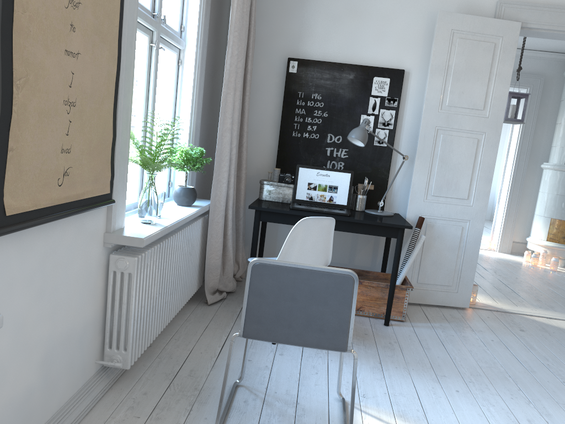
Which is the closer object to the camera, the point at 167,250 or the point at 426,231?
the point at 167,250

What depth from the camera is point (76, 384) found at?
2085 mm

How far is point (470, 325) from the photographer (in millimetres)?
3795

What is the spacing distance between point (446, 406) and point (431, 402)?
0.23ft

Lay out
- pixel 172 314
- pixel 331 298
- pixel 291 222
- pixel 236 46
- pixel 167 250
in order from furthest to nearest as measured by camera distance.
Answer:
pixel 291 222 > pixel 236 46 > pixel 172 314 > pixel 167 250 > pixel 331 298

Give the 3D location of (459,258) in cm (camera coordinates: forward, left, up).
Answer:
(409, -148, -31)

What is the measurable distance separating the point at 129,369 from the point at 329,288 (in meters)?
1.27

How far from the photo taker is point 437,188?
3968mm

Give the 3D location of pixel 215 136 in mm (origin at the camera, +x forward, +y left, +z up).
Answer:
(4135, 567, 713)

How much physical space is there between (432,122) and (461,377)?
6.49 ft

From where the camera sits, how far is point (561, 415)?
8.37 ft

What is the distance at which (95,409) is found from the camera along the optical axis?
214 centimetres

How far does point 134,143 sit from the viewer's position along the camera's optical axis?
244 centimetres

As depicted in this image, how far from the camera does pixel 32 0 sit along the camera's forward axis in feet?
4.58

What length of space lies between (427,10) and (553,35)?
1044 millimetres

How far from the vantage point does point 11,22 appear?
4.34 feet

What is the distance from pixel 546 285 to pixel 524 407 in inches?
129

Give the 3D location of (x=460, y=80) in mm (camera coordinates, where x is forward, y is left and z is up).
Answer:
(3834, -1399, 1102)

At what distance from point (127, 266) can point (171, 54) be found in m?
1.58

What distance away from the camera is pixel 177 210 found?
2993 mm

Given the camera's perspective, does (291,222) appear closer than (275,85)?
Yes

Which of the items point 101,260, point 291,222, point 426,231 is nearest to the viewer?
point 101,260

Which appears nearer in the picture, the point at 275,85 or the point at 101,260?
the point at 101,260
